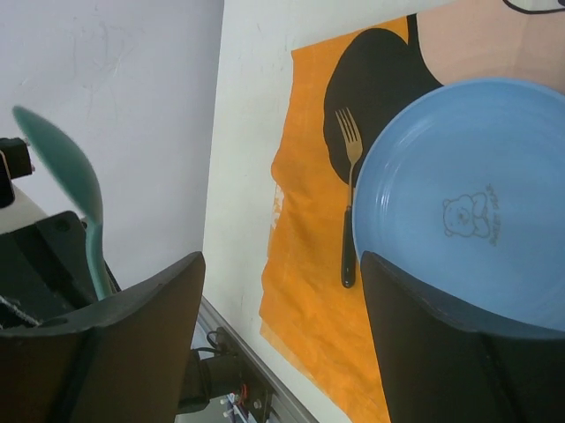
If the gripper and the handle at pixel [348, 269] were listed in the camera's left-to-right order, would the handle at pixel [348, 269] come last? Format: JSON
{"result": "yes"}
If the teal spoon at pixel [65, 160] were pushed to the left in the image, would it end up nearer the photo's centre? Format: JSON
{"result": "no"}
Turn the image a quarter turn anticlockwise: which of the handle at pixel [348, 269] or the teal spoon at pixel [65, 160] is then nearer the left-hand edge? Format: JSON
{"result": "the teal spoon"}
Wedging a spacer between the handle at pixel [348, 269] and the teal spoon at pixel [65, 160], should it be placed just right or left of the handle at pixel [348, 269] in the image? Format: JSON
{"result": "left"}
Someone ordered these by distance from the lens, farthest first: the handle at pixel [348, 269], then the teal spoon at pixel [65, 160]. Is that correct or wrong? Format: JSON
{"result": "correct"}
